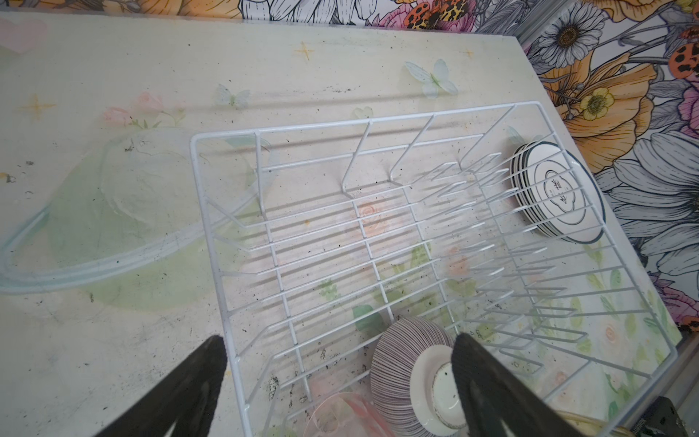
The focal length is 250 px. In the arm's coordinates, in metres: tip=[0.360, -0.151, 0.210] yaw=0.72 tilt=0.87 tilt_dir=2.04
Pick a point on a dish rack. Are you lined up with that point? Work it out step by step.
Dish rack: pixel (379, 228)
Where the gripper would land if lowered straight down: (287, 325)
Gap right in the image ≈ 0.119 m
Gap up in the image ≈ 0.114 m
Image right, in the arm's axes = (cos(yaw), sin(yaw)) = (cos(0.72), sin(0.72)) = (0.752, 0.659)
Image up, in the arm's axes = (-sin(yaw), cos(yaw)) = (-0.659, 0.752)
Move = gap right × image right + gap up × image up = 0.119 × (0.752, 0.659) + 0.114 × (-0.659, 0.752) = (0.014, 0.164) m
Target = tip + move = (0.360, -0.151) + (0.014, 0.164) = (0.374, 0.013) m
Length of the move = √(0.014² + 0.164²) = 0.165 m
Lined up (within 0.02 m)? 0.165 ≥ 0.02, so no
